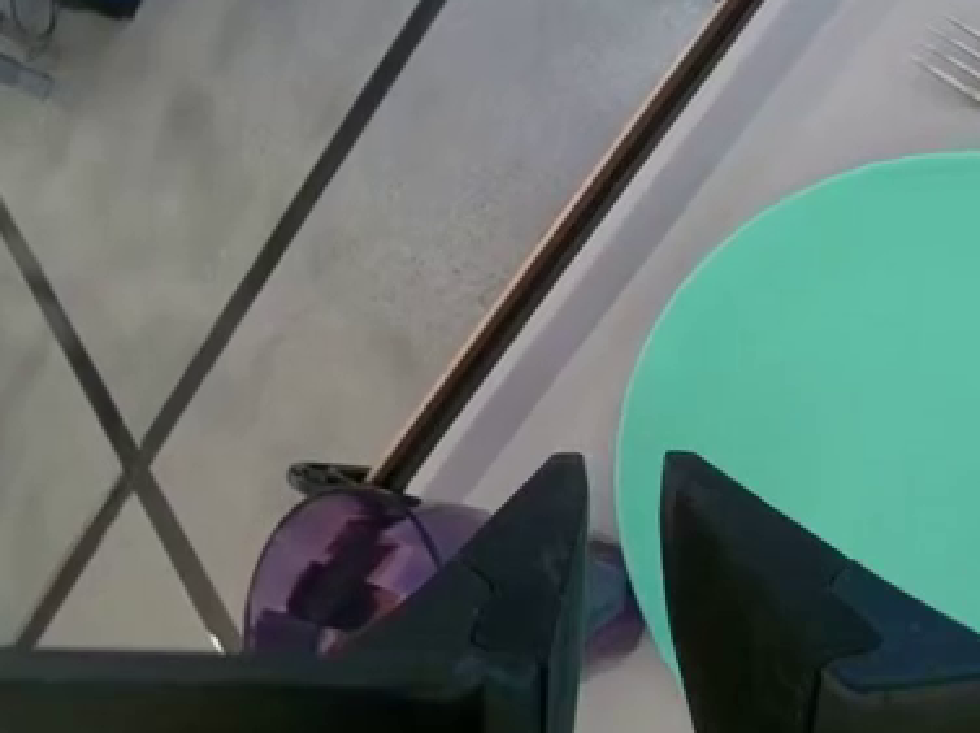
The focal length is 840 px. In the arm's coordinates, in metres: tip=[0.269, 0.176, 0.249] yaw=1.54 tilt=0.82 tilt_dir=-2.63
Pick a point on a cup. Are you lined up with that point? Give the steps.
Cup: pixel (349, 575)
Spot straight below the gripper: (896, 586)
Error right in the picture ≈ -0.158 m
Error up in the picture ≈ 0.002 m
Picture right, in the arm's axes = (cos(yaw), sin(yaw)) = (cos(1.54), sin(1.54)) = (0.031, 1.000)
Picture up, in the arm's axes = (-sin(yaw), cos(yaw)) = (-1.000, 0.031)
Move = error right × picture right + error up × picture up = -0.158 × (0.031, 1.000) + 0.002 × (-1.000, 0.031) = (-0.007, -0.158) m
Target = tip + move = (0.269, 0.176) + (-0.007, -0.158) = (0.262, 0.018) m
Distance to move = √((-0.007)² + (-0.158)²) = 0.158 m
Lined up (within 0.02 m)? 0.158 ≥ 0.02, so no
